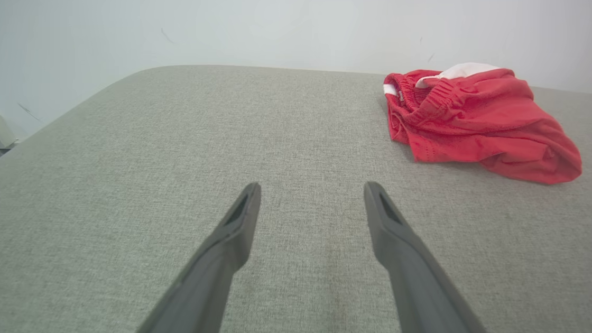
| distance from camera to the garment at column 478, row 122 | 8.0 inches. |
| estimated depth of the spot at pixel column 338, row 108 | 11.9 inches. |
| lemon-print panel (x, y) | No lemon-print panel visible. |
